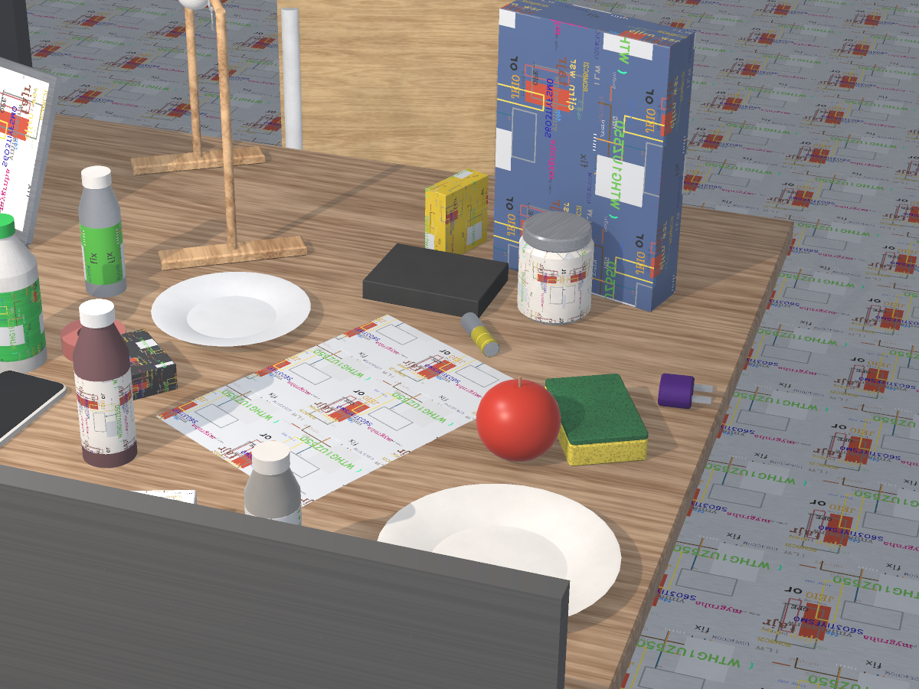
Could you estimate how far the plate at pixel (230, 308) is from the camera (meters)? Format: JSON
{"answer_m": 1.92}
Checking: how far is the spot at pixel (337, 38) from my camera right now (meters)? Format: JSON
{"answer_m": 2.94}
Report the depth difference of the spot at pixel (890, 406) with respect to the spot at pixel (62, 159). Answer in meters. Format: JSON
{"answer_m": 1.21}
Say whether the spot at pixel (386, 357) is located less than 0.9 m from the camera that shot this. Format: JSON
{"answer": false}
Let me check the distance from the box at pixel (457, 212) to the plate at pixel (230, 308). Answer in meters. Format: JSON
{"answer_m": 0.28}
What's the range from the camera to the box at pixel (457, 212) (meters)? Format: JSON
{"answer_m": 2.01}
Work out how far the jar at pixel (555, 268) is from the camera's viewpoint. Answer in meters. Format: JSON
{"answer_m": 1.86}
